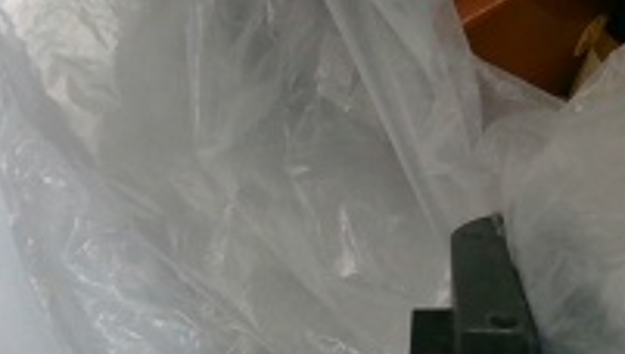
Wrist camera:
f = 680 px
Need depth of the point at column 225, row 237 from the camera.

Roughly 0.150 meters.

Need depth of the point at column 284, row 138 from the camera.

Roughly 0.159 meters.

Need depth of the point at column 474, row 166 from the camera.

Roughly 0.119 meters.

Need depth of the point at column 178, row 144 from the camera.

Roughly 0.154 meters.

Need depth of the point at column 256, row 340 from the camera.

Roughly 0.146 meters.

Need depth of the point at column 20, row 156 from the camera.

Roughly 0.155 meters.

